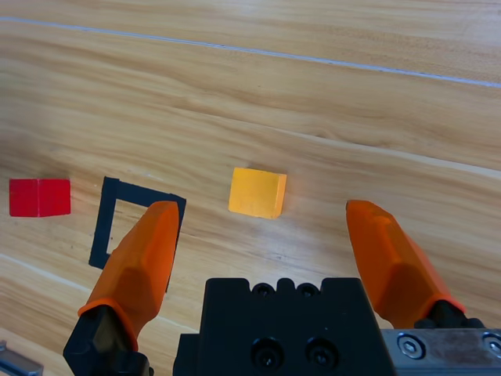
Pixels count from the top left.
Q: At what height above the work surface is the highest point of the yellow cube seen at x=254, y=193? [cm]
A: Approximately 3.9 cm
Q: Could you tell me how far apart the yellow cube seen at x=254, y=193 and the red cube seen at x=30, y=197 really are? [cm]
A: Approximately 24.0 cm
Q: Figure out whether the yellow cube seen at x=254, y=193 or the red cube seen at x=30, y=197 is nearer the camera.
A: The yellow cube
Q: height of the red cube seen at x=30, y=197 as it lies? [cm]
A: Approximately 4.0 cm
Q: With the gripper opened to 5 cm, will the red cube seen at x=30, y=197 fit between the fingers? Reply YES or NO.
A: YES
